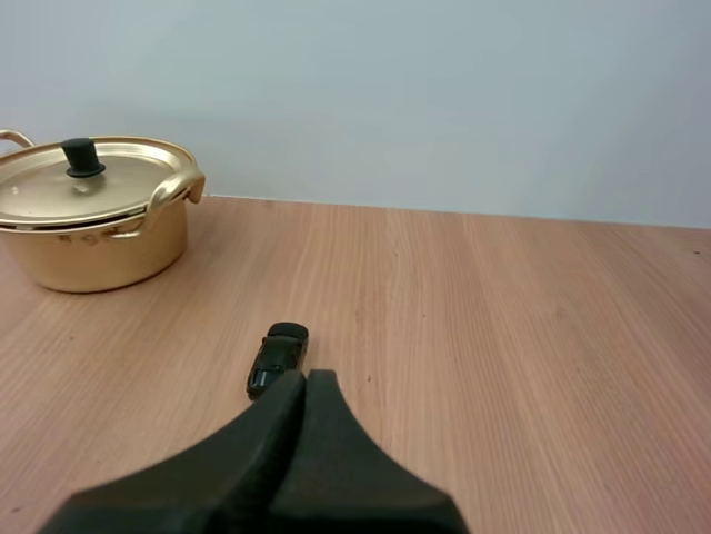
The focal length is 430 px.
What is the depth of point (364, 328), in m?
0.323
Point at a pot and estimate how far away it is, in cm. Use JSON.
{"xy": [94, 221], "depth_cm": 29.6}
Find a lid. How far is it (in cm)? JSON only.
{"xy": [72, 183], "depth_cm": 33.1}
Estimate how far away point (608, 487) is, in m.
0.229
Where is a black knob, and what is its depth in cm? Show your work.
Position in the image: (80, 150)
Opposite edges: (79, 138), (87, 177)
Size in pixels = √((87 − 79)² + (177 − 138)²) = 40 px
Physical size ≈ 3.0 cm
Depth = focal length × physical size / size in pixels = 430 × 3.0 / 40 = 32.2 cm
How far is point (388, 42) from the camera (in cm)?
39.2
